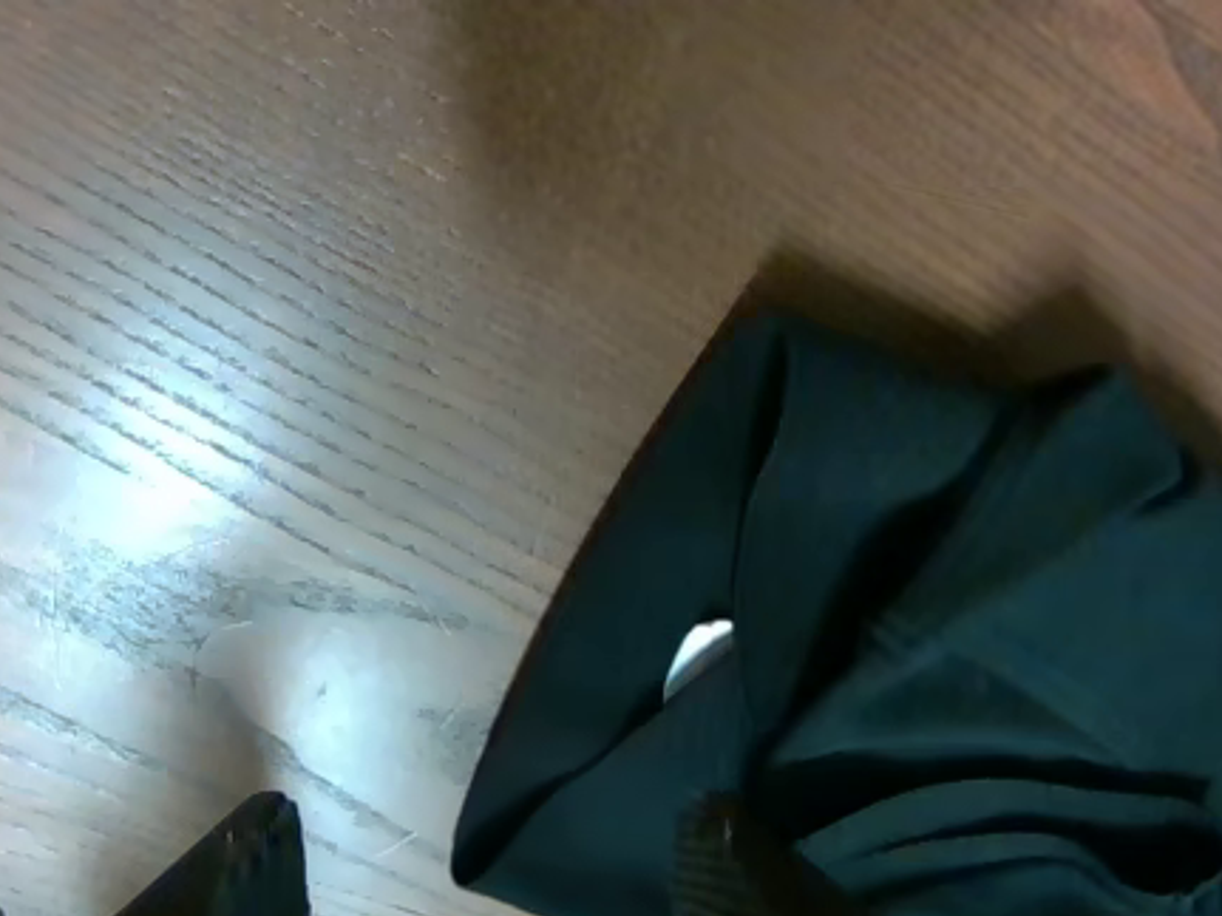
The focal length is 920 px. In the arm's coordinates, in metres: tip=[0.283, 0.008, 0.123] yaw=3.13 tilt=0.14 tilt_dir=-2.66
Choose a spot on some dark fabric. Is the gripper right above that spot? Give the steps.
Dark fabric: at (1041, 704)
Going straight down, the gripper lands at: (422, 438)
Offset right in the picture ≈ 0.158 m
Offset up in the picture ≈ -0.067 m
Picture right, in the arm's axes = (cos(yaw), sin(yaw)) = (cos(3.13), sin(3.13)) = (-1.000, 0.012)
Picture up, in the arm's axes = (-sin(yaw), cos(yaw)) = (-0.012, -1.000)
Move = offset right * picture right + offset up * picture up = 0.158 * (-1.000, 0.012) + (-0.067) * (-0.012, -1.000) = (-0.157, 0.069) m
Target = tip + move = (0.283, 0.008) + (-0.157, 0.069) = (0.126, 0.077) m
Length of the move = sqrt((-0.157)^2 + 0.069^2) = 0.171 m
Lined up (within 0.02 m)? 0.171 >= 0.02, so no
